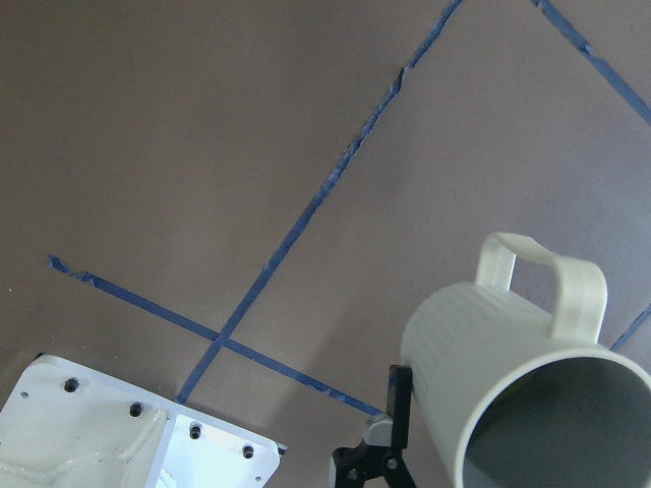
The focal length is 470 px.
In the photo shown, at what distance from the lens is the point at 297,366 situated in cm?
46.6

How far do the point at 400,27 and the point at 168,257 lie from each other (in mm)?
265

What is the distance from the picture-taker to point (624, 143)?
1.459 ft

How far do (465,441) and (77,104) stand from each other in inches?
13.34

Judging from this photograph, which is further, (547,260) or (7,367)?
(7,367)

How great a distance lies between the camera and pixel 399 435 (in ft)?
0.83

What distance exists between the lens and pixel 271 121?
0.38 metres

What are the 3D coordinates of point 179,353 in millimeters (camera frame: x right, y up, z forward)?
(-135, -98, 436)

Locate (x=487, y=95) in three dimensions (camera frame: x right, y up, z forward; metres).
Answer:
(0.138, 0.129, 0.403)

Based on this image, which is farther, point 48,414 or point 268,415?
point 268,415

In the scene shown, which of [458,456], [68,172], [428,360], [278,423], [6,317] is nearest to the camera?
[458,456]

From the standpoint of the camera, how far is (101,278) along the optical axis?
39.7 cm

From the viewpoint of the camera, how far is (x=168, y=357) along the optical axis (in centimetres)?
43.5

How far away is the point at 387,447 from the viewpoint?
0.826 ft

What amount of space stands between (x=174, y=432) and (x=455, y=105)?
38.8 centimetres

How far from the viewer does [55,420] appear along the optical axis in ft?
1.38

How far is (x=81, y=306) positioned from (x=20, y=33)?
0.701 feet

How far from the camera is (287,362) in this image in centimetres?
46.2

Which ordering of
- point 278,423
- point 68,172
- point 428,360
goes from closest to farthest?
point 428,360 < point 68,172 < point 278,423

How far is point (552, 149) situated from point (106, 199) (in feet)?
1.28

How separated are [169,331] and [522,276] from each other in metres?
0.35

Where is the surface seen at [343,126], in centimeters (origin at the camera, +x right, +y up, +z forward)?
(1.4, 9.9, 38.9)

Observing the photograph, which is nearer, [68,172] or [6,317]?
[68,172]
